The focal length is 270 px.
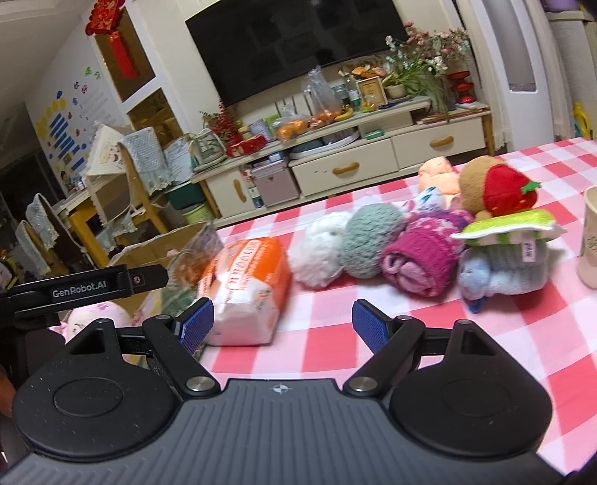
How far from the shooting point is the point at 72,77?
5.170 ft

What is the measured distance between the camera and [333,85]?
132.0cm

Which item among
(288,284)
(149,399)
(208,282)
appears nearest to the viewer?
(149,399)

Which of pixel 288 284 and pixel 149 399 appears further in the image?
pixel 288 284

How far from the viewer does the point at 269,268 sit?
0.299m

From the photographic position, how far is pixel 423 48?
40.83 inches

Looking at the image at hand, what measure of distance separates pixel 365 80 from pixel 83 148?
92.65 inches

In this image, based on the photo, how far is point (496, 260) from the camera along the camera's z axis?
0.173 meters

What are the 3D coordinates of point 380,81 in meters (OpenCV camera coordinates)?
(0.495, -0.782, 1.183)

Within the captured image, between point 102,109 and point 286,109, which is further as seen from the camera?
point 102,109

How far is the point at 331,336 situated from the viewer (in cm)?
25.1

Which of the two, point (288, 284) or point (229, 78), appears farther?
point (229, 78)

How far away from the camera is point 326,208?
490 mm

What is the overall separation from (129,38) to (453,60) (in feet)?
6.667

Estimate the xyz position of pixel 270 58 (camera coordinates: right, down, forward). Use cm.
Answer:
(-6.6, -96.1, 127.8)

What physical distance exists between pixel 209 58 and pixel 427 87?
1187 mm

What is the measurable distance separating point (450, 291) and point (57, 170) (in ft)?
10.919

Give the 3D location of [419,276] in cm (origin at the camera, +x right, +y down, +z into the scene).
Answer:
(11.9, 3.5, 21.9)

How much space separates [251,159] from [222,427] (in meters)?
1.390

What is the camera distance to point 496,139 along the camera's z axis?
101.2cm

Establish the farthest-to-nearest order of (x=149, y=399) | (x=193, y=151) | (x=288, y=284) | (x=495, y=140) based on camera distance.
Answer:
(x=193, y=151)
(x=495, y=140)
(x=288, y=284)
(x=149, y=399)

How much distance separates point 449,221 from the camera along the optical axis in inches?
9.37

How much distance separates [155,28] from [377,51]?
139.1 cm
